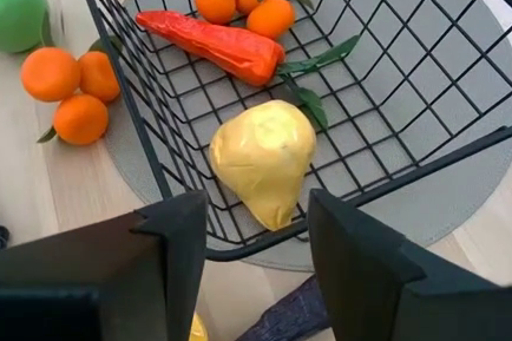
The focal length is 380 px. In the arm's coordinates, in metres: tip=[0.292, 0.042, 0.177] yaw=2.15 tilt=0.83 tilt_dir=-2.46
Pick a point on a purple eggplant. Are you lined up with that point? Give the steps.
Purple eggplant: pixel (283, 320)
Where the gripper would land, going straight down: (250, 256)
Gap right in the picture ≈ 0.020 m
Gap up in the picture ≈ -0.019 m
Picture right, in the arm's axes = (cos(yaw), sin(yaw)) = (cos(2.15), sin(2.15)) = (-0.547, 0.837)
Picture up, in the arm's axes = (-sin(yaw), cos(yaw)) = (-0.837, -0.547)
Move = gap right × picture right + gap up × picture up = 0.020 × (-0.547, 0.837) + (-0.019) × (-0.837, -0.547) = (0.005, 0.027) m
Target = tip + move = (0.292, 0.042) + (0.005, 0.027) = (0.297, 0.069) m
Distance to move = √(0.005² + 0.027²) = 0.027 m
Lined up (within 0.02 m)? 0.027 ≥ 0.02, so no
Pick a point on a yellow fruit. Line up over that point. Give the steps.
Yellow fruit: pixel (266, 162)
Where the gripper would land, going straight down: (250, 256)
Gap right in the picture ≈ 0.012 m
Gap up in the picture ≈ 0.070 m
Picture right, in the arm's axes = (cos(yaw), sin(yaw)) = (cos(2.15), sin(2.15)) = (-0.547, 0.837)
Picture up, in the arm's axes = (-sin(yaw), cos(yaw)) = (-0.837, -0.547)
Move = gap right × picture right + gap up × picture up = 0.012 × (-0.547, 0.837) + 0.070 × (-0.837, -0.547) = (-0.065, -0.028) m
Target = tip + move = (0.292, 0.042) + (-0.065, -0.028) = (0.227, 0.014) m
Distance to move = √((-0.065)² + (-0.028)²) = 0.071 m
Lined up before the move (within 0.02 m)? 0.071 ≥ 0.02, so no
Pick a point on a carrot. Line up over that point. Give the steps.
Carrot: pixel (211, 40)
Where the gripper would land, going straight down: (250, 256)
Gap right in the picture ≈ -0.026 m
Gap up in the picture ≈ 0.200 m
Picture right, in the arm's axes = (cos(yaw), sin(yaw)) = (cos(2.15), sin(2.15)) = (-0.547, 0.837)
Picture up, in the arm's axes = (-sin(yaw), cos(yaw)) = (-0.837, -0.547)
Move = gap right × picture right + gap up × picture up = -0.026 × (-0.547, 0.837) + 0.200 × (-0.837, -0.547) = (-0.153, -0.131) m
Target = tip + move = (0.292, 0.042) + (-0.153, -0.131) = (0.139, -0.089) m
Distance to move = √((-0.153)² + (-0.131)²) = 0.201 m
Lined up before the move (within 0.02 m)? 0.201 ≥ 0.02, so no
